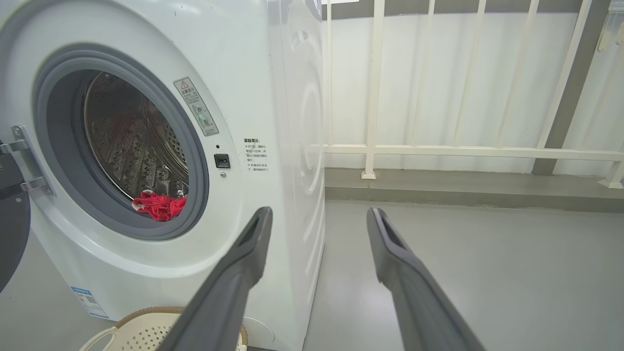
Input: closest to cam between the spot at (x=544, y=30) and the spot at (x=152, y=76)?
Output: spot at (x=152, y=76)
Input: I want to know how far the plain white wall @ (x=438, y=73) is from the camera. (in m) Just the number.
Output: 1.077
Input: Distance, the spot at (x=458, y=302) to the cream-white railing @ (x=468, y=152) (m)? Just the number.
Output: 0.797
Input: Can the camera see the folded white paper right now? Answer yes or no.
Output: no
